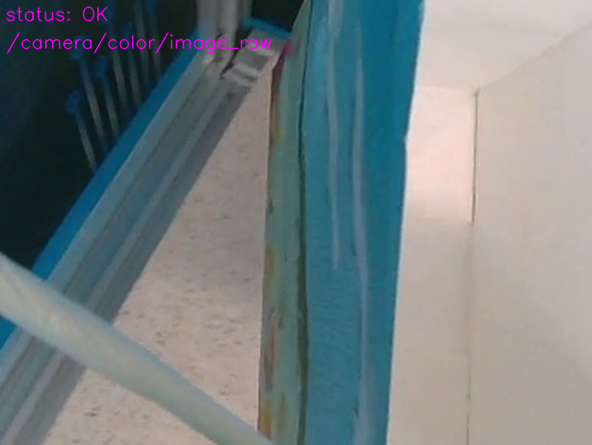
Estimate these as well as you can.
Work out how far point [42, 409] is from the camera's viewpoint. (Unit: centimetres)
49.2cm.
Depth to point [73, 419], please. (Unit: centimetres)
48.8cm.
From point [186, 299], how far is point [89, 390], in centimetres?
9.6cm.
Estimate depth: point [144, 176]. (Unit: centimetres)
59.3cm.
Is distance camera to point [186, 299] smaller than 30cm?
No.
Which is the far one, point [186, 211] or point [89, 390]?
Point [186, 211].
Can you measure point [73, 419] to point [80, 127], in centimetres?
21.4cm.
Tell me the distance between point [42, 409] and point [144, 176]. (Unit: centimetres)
20.5cm.
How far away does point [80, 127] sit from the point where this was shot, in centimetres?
53.1cm.
